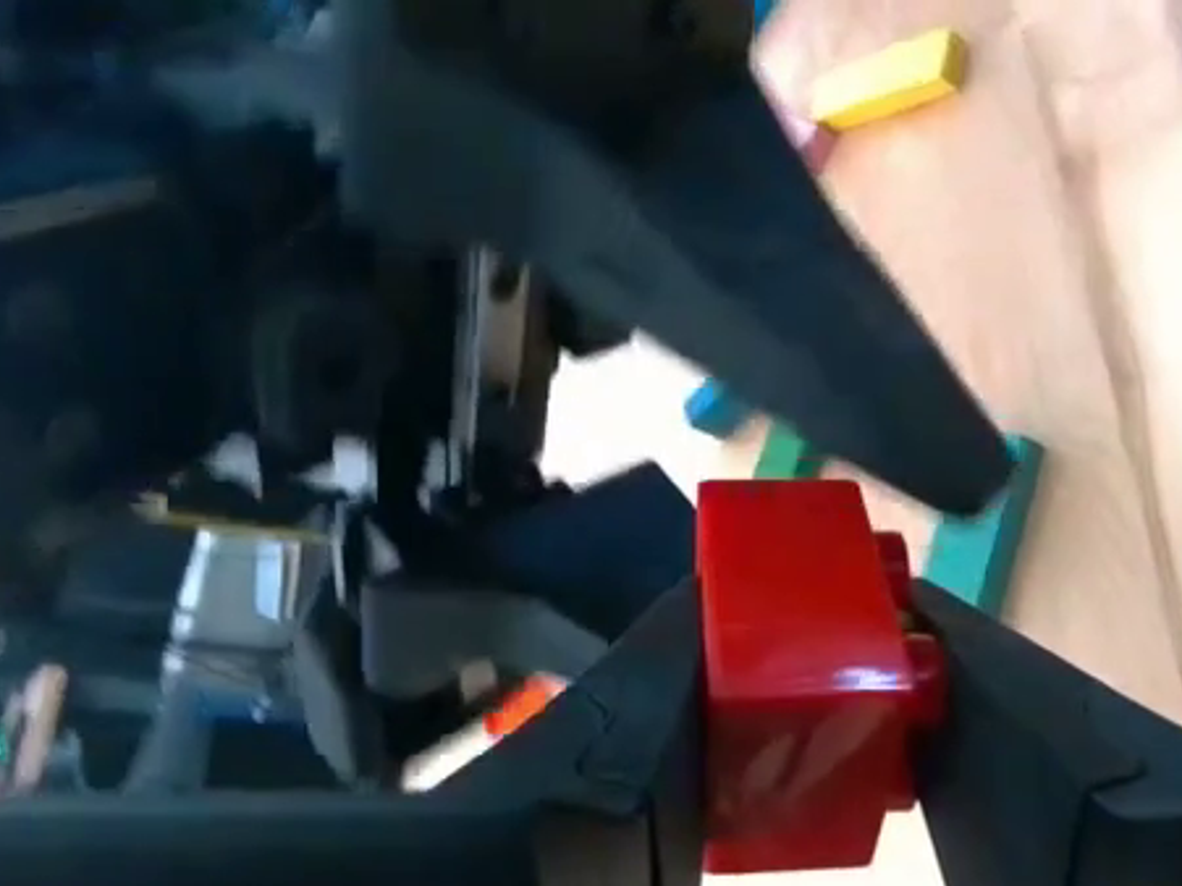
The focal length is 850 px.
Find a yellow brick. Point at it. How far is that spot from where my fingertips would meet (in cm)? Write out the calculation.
Where the fingertips would meet: at (798, 628), depth ≈ 11.0 cm
Yellow brick: at (897, 79), depth ≈ 36.8 cm
Forward = object depth − fingertip depth = 36.8 − 11.0 = 25.8 cm
Right of the fingertips ≈ 6.7 cm
Down from the fingertips ≈ -19.3 cm
Straight-line distance = √(forward² + right² + down²) = √(25.8² + 6.7² + (-19.3)²) = 32.9 cm
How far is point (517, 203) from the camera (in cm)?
9.5
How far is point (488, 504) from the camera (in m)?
0.151
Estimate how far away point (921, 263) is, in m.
0.347
